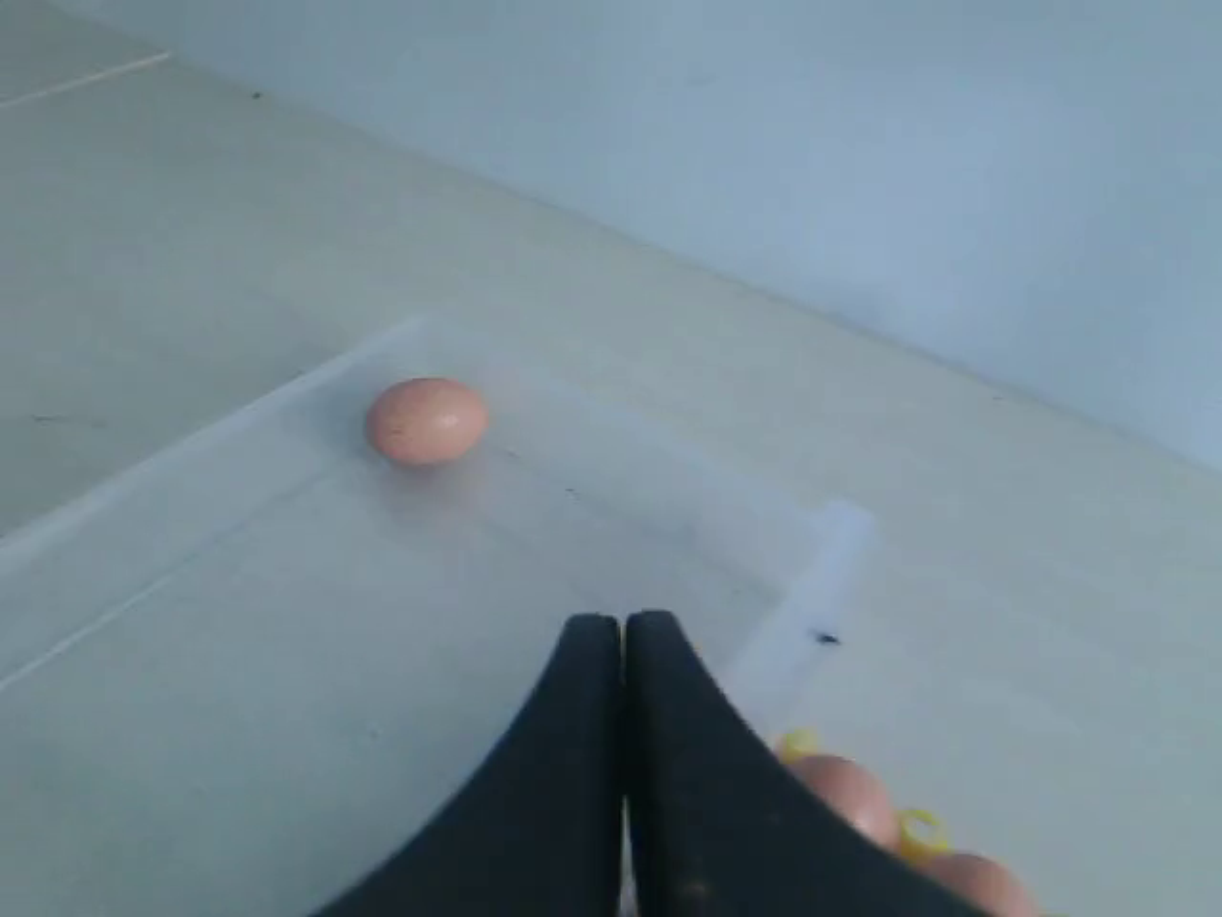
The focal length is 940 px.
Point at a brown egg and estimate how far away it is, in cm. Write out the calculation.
Position in the image: (422, 421)
Endpoints: (367, 422), (487, 422)
Size in pixels = 487 - 367 = 120 px
True size ~ 5.5 cm
Depth = focal length * true size / size in pixels = 940 * 5.5 / 120 = 43.1 cm
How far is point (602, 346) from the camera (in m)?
0.550
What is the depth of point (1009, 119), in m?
0.457
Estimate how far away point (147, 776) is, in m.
0.337
